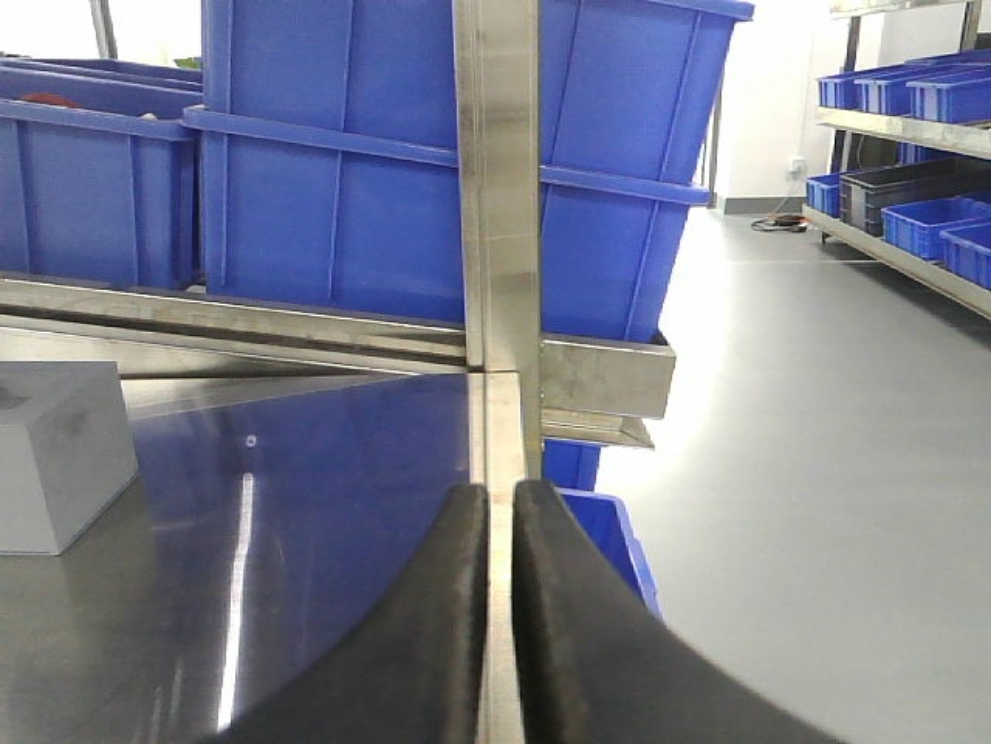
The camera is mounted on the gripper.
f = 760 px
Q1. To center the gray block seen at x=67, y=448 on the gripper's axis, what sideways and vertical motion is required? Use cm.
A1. Move 23.6 centimeters to the left and 14.0 centimeters down.

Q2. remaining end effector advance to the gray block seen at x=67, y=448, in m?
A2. 0.285 meters along the approach axis.

